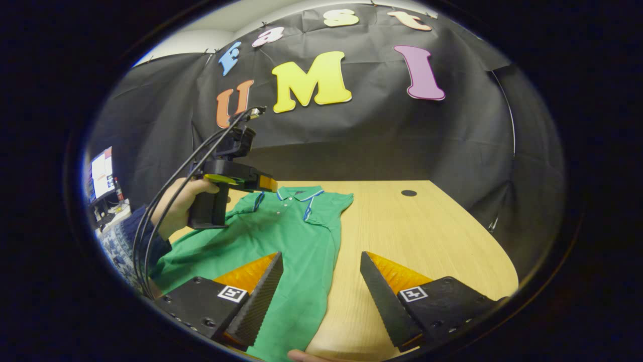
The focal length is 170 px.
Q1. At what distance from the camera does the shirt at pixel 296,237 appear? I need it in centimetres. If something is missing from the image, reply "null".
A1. 32.2

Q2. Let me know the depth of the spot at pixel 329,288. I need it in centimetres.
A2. 18.6

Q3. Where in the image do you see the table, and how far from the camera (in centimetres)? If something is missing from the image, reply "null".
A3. 417,237, 27.0 cm

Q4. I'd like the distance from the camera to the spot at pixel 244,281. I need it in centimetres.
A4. 8.3

